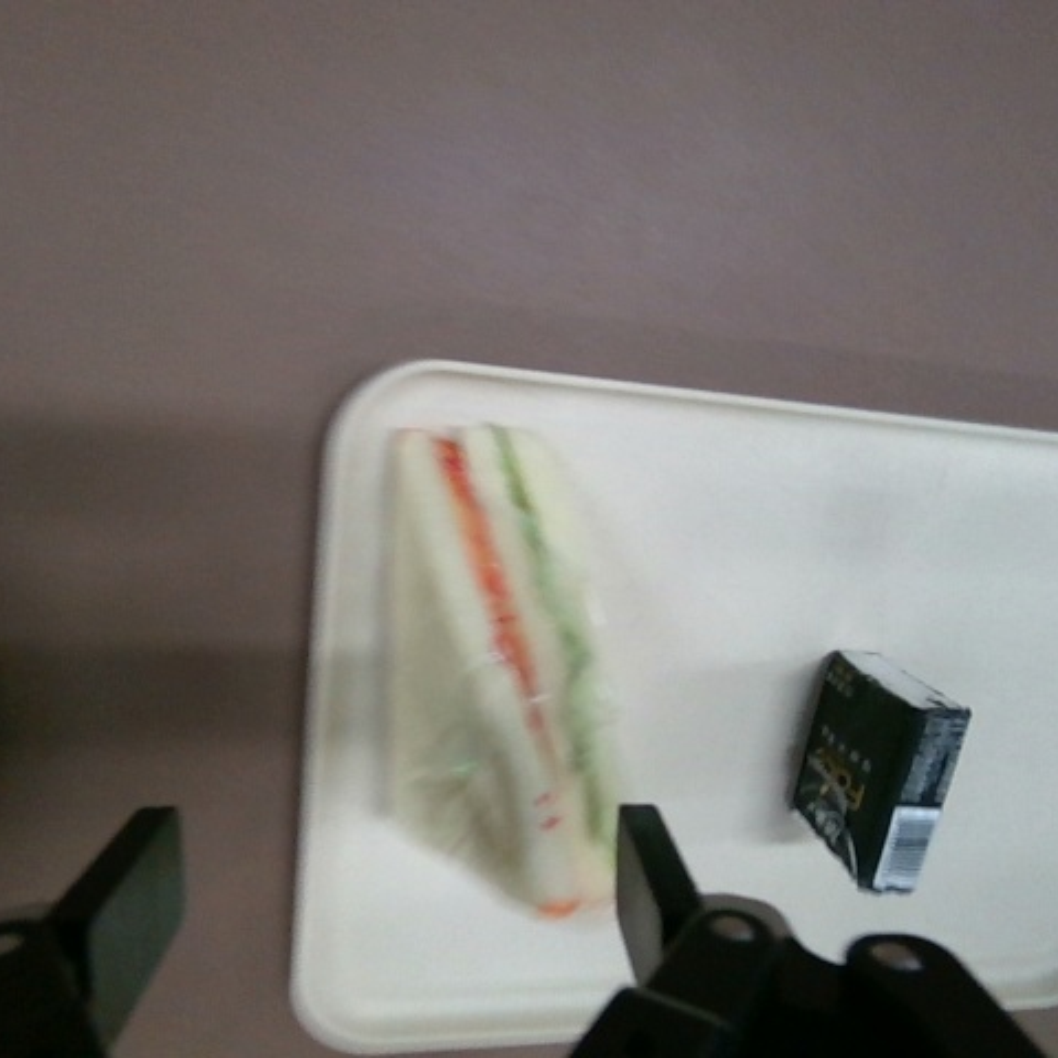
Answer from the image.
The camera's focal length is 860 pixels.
Q: What's the real length of the sandwich seen at x=497, y=664, longest dimension?
a. 24.3 cm
b. 67.5 cm
c. 40.5 cm
d. 14.6 cm
A: d
Q: Please report the distance between the lens and the tray seen at x=1034, y=574.
a. 7.7 cm
b. 35.1 cm
c. 16.5 cm
A: b
Q: Estimate the distance between the camera and the sandwich seen at x=497, y=664.
a. 25.0 cm
b. 14.8 cm
c. 42.2 cm
d. 8.7 cm
A: a
